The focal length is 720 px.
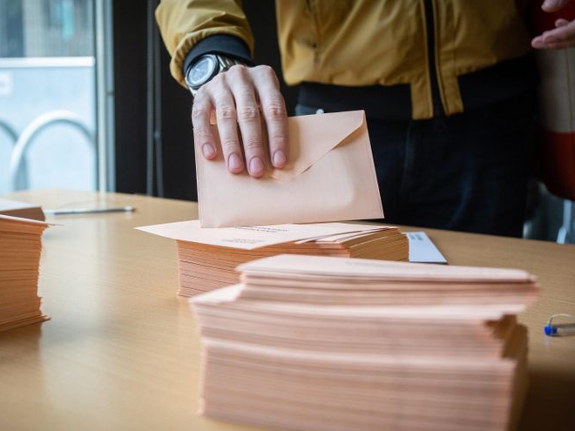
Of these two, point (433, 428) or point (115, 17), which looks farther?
point (115, 17)

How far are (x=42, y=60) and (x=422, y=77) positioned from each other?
7.75 feet

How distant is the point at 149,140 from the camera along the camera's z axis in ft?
9.65

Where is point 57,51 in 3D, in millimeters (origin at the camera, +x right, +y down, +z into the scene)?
(-1042, -741, 3229)

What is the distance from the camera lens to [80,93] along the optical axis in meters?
3.27

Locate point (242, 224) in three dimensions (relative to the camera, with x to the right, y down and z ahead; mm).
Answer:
(-52, 10, 832)

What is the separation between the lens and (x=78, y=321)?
733 mm

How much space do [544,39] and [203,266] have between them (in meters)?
0.67

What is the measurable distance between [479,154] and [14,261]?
1.00 meters

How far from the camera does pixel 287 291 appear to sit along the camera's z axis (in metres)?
0.49

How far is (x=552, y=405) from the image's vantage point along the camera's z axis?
21.9 inches

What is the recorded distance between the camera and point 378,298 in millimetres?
479

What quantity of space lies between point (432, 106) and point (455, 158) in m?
0.12

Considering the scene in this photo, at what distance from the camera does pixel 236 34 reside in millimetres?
1177

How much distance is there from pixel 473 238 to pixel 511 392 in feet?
2.72

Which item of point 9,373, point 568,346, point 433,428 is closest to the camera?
point 433,428

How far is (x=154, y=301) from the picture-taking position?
0.81 meters

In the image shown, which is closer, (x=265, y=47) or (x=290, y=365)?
(x=290, y=365)

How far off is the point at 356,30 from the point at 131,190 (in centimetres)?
179

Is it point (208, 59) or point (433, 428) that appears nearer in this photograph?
point (433, 428)

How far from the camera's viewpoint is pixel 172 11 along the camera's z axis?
1285 millimetres

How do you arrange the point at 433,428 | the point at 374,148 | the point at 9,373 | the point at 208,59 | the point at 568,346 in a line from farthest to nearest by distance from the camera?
the point at 374,148, the point at 208,59, the point at 568,346, the point at 9,373, the point at 433,428

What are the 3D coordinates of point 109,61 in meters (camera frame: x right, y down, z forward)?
(-0.72, -0.62, 2.89)
